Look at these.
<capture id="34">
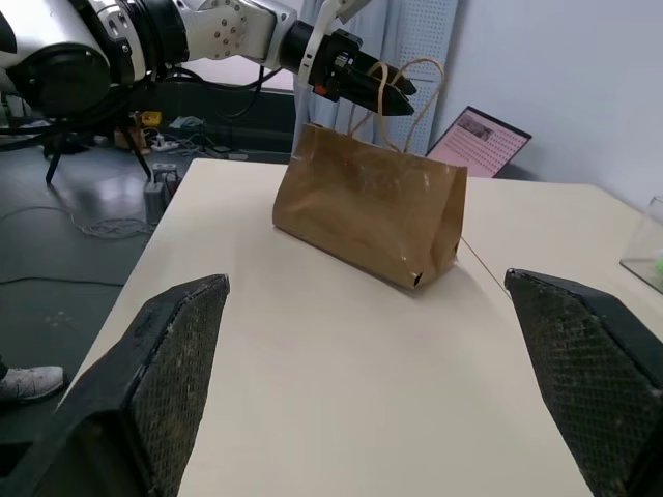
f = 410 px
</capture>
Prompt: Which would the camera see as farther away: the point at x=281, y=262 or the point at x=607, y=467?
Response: point at x=281, y=262

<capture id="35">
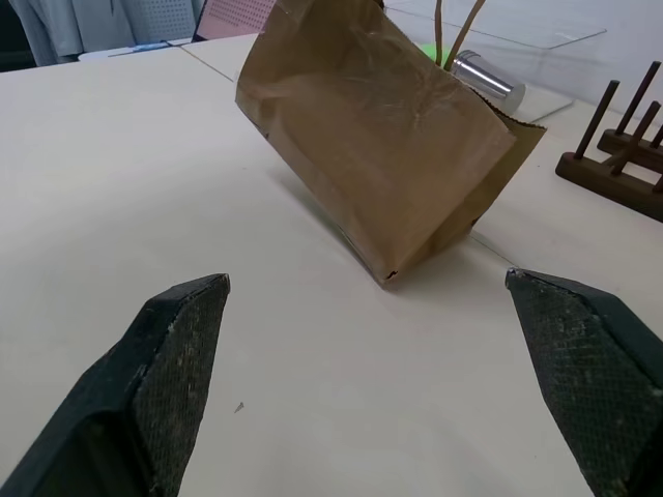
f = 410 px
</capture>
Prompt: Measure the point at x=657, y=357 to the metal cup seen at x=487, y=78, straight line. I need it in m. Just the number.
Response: 0.524

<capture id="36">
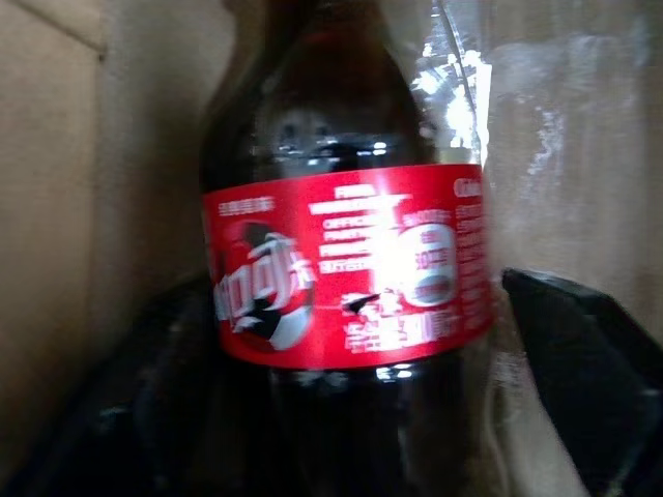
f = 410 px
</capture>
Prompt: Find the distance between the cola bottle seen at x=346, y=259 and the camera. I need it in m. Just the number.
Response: 0.069

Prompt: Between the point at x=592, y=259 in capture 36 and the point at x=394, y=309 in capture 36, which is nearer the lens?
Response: point at x=394, y=309 in capture 36

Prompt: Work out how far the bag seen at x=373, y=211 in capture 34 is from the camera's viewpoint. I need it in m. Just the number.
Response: 0.426

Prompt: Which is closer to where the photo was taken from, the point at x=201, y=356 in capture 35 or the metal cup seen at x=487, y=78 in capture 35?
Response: point at x=201, y=356 in capture 35

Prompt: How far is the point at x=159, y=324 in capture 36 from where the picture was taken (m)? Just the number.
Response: 0.071

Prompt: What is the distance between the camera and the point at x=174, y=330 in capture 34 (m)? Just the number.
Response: 0.070

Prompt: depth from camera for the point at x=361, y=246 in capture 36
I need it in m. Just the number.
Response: 0.069

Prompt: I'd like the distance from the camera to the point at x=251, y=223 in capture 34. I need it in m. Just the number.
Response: 0.498

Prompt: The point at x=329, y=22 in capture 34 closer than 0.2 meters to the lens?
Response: No

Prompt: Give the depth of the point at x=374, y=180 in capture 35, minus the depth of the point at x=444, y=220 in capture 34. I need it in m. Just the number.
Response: -0.131

